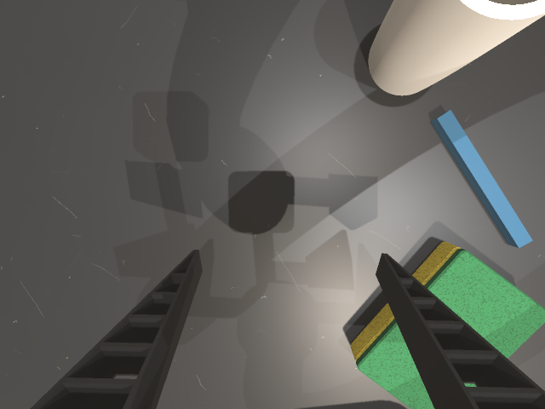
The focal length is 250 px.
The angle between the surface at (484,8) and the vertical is 90 degrees.
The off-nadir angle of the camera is 8 degrees.
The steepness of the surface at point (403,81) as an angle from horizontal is 87 degrees.
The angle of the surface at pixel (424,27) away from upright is 0 degrees.
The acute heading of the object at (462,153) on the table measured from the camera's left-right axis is 56 degrees.
